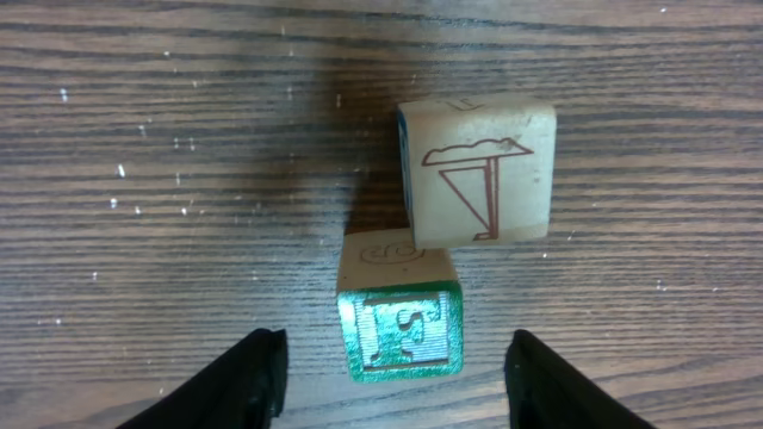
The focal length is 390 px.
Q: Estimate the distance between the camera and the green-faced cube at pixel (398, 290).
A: around 8.3 centimetres
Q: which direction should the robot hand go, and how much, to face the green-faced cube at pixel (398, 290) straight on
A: right by 0.4 centimetres, up by 2.1 centimetres
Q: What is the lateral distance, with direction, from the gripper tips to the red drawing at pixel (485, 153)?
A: right by 2.2 centimetres
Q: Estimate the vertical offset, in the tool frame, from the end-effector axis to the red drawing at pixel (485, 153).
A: up by 4.9 centimetres
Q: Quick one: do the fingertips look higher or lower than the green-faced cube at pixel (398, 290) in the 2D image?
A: lower
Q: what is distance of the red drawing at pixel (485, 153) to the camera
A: around 7.9 centimetres
